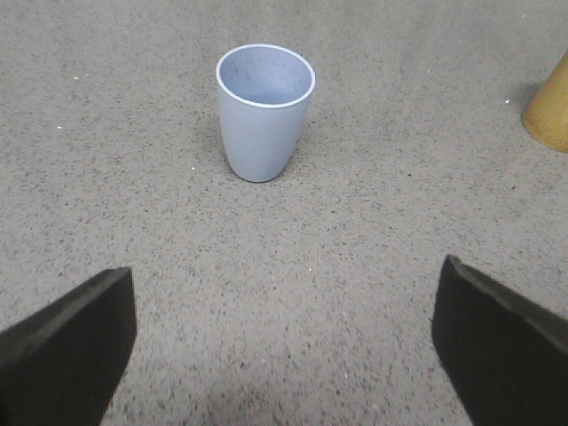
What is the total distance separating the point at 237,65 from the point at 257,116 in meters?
0.069

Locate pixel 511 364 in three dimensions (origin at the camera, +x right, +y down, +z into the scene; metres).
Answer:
(0.040, 0.030, 0.077)

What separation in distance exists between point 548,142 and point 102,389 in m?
0.521

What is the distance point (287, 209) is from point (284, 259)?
2.01 inches

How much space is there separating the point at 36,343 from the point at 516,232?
1.388 feet

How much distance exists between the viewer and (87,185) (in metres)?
0.382

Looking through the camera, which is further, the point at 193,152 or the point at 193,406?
the point at 193,152

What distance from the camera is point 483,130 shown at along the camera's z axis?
491mm

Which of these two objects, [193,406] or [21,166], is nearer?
[193,406]

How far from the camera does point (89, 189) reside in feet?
1.245

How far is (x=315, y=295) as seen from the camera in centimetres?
34.4

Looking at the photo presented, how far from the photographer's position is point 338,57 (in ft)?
1.794

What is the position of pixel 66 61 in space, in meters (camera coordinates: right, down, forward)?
(-0.238, -0.143, 0.478)

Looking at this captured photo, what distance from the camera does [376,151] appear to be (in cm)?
45.2

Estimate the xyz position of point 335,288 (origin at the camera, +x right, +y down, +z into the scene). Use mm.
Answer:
(41, 77, 350)

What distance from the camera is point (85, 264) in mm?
337

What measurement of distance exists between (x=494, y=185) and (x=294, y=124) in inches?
9.08

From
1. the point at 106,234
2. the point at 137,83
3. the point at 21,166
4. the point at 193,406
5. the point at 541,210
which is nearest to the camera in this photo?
the point at 193,406

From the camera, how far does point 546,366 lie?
0.069 m

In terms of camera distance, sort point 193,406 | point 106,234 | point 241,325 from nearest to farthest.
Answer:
point 193,406
point 241,325
point 106,234

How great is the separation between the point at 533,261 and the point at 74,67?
496mm

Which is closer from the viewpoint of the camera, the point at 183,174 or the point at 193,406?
the point at 193,406

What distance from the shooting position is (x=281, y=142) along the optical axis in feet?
1.163
